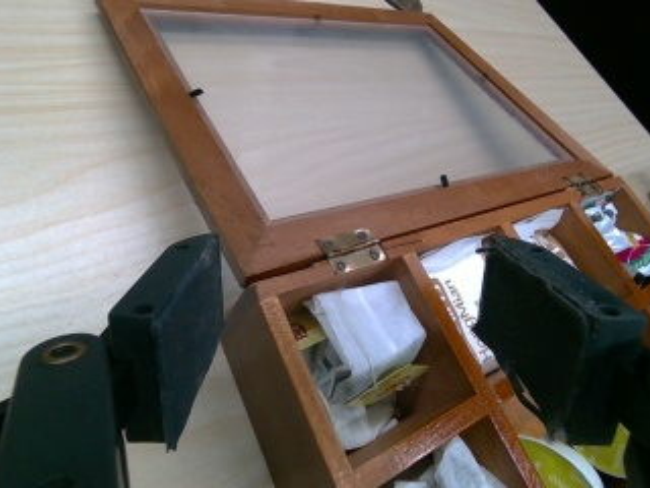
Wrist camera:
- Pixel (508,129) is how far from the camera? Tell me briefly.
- I'd say 35.8 centimetres.
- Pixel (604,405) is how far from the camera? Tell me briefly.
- I'd say 7.2 centimetres.
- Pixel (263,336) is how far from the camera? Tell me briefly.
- I'd say 14.0 centimetres.
